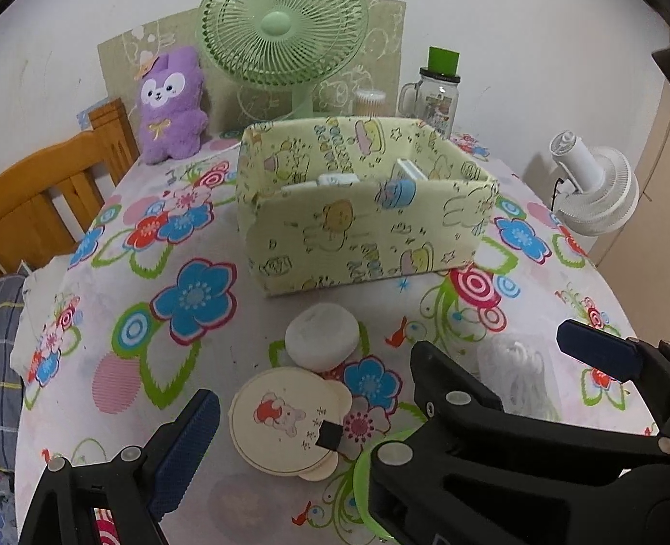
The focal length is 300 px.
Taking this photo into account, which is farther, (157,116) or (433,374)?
(157,116)

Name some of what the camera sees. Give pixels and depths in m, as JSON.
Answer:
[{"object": "flowered tablecloth", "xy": [98, 283], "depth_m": 0.254}, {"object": "round cream case", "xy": [289, 420], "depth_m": 0.165}]

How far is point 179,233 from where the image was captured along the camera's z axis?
304 mm

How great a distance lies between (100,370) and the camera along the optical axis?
0.187m

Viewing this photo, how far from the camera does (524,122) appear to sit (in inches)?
23.54

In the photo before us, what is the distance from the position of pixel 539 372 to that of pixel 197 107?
59.9 centimetres

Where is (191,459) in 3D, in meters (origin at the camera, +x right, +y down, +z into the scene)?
(-0.047, 0.059, 0.074)

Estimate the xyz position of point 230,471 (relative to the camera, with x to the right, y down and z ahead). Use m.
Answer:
(-0.066, 0.123, 0.148)

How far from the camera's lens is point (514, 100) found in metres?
0.553

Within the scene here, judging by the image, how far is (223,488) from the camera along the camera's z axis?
0.139 m

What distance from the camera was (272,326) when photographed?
8.83 inches

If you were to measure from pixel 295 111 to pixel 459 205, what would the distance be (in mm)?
354

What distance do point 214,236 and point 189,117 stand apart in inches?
11.17

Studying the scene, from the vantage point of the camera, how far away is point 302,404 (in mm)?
173

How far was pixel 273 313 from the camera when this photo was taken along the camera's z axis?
0.232m

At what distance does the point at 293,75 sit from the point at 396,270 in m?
0.289

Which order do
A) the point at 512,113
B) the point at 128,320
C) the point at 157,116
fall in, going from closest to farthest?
the point at 128,320 → the point at 157,116 → the point at 512,113

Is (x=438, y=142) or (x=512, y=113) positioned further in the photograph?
(x=512, y=113)
